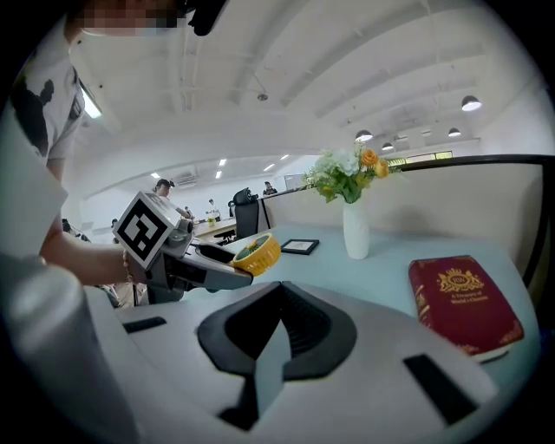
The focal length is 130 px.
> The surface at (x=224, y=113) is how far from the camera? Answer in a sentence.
From the viewpoint of this photo, the surface at (x=224, y=113) is 7.8 ft away.
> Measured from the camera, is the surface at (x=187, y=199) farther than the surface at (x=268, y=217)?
Yep
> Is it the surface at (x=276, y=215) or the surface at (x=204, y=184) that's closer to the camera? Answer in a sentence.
Looking at the surface at (x=276, y=215) and the surface at (x=204, y=184), the camera sits closer to the surface at (x=276, y=215).
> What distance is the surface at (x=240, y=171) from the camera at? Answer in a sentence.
The surface at (x=240, y=171) sits 14.5 ft from the camera.
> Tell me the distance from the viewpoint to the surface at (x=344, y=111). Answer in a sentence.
The camera sees the surface at (x=344, y=111) at a depth of 10.4 ft.
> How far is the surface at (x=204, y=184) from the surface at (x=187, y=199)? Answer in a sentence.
Going straight from the surface at (x=204, y=184) to the surface at (x=187, y=199) covers 2.5 ft.
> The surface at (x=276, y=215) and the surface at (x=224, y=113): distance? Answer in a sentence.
The surface at (x=276, y=215) and the surface at (x=224, y=113) are 9.7 ft apart.
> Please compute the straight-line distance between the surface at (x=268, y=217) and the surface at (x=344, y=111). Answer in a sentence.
The vector from the surface at (x=268, y=217) to the surface at (x=344, y=111) has a length of 14.2 ft.
